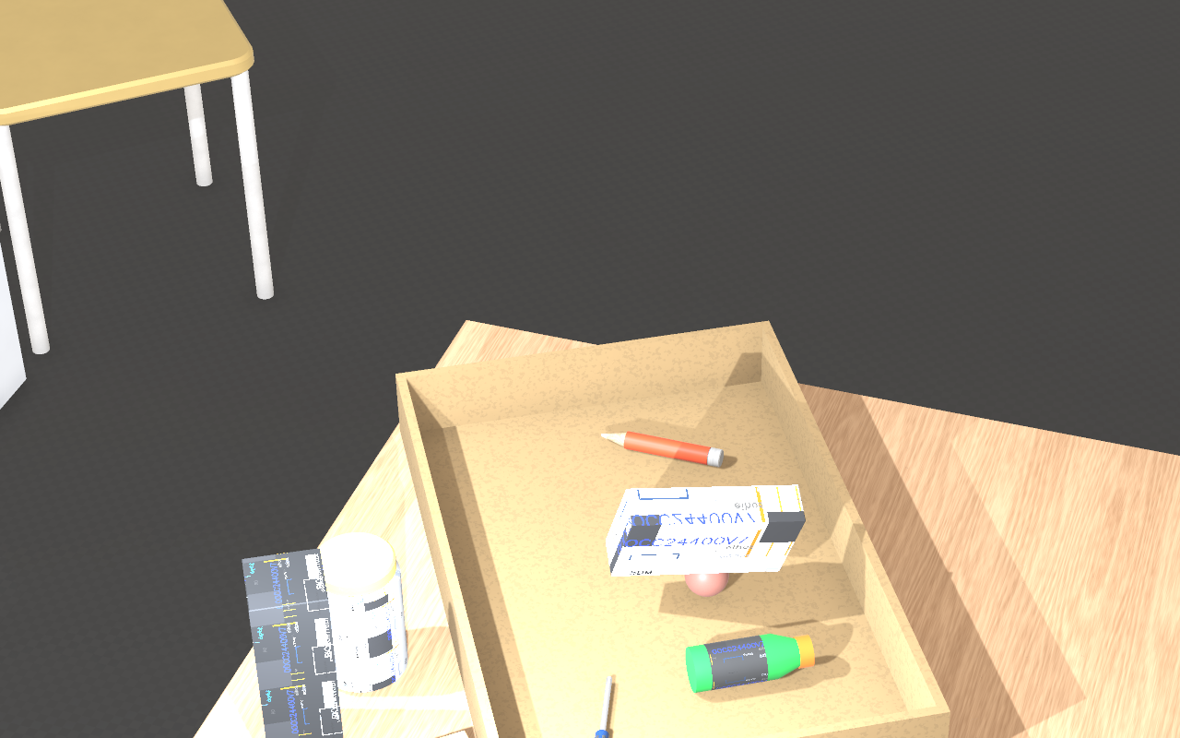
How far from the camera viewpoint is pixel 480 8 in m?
5.000

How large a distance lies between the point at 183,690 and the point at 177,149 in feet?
4.651

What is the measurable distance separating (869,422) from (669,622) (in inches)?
14.80

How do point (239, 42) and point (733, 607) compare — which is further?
point (239, 42)

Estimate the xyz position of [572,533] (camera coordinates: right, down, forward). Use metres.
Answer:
(-0.017, 0.164, 2.518)

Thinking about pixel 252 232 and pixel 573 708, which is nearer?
pixel 573 708

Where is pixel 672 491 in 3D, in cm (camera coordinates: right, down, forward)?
(7.6, 11.3, 233.6)

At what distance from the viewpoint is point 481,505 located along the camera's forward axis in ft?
8.386

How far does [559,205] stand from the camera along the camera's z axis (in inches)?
174.35

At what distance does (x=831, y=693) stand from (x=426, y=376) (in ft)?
1.851

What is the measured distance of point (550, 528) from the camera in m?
2.525

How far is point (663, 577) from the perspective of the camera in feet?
8.082

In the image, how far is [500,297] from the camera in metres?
4.208

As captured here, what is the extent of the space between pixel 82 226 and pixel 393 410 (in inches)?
30.95

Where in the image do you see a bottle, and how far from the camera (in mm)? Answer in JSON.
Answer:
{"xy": [746, 660], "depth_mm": 2314}

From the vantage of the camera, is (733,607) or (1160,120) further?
(1160,120)

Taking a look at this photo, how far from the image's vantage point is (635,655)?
237.6 centimetres

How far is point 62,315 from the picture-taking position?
4.190 m
